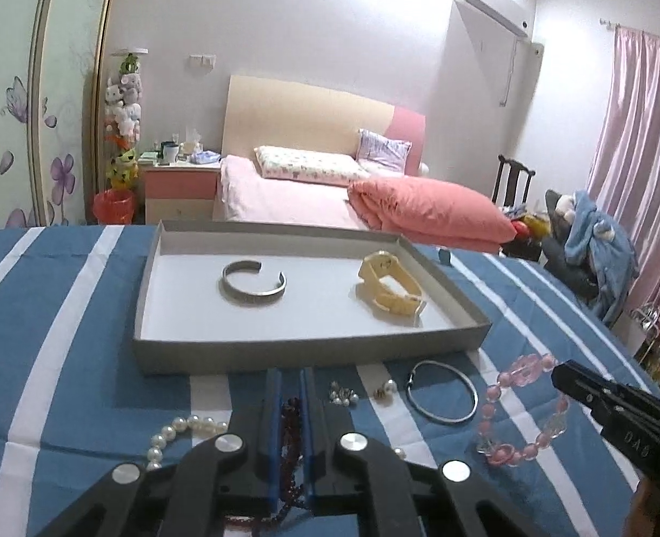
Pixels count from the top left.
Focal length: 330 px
Is the shallow grey box tray at <307, 349> farther from the camera than the spot at pixel <461, 100>, or is it the other way around? Answer: The spot at pixel <461, 100>
If I'm looking through this camera, how far away is the spot at pixel <152, 404>? Give it in centimetres. Roughly is fine. Answer: ~18 cm
Is the pink bed at <292, 198> farther from the camera than the spot at pixel <146, 313>? Write 1 for yes and 0 for no. Answer: 1
hey which is further back, the spot at pixel <472, 131> or the spot at pixel <513, 232> Answer: The spot at pixel <472, 131>
